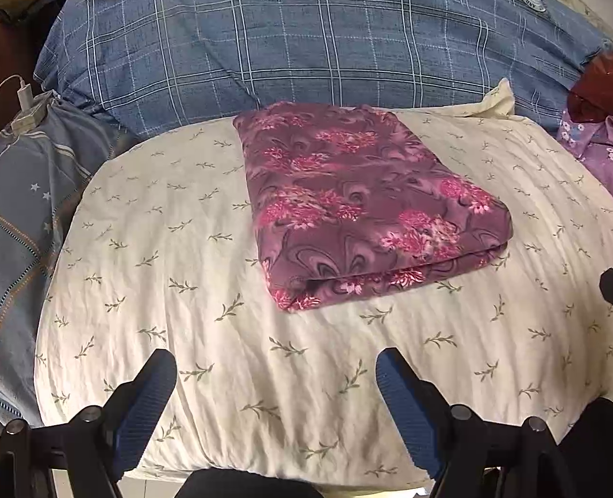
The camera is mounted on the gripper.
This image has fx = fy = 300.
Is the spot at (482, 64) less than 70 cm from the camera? yes
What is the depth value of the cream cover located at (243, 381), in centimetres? That's 17.0 cm.
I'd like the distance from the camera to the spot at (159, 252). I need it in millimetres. 241 mm.
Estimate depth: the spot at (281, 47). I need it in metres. Depth: 0.429 m.
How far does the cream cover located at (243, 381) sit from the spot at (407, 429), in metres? Approximately 0.121 m.
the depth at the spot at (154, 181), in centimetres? Estimated at 33.0 cm.
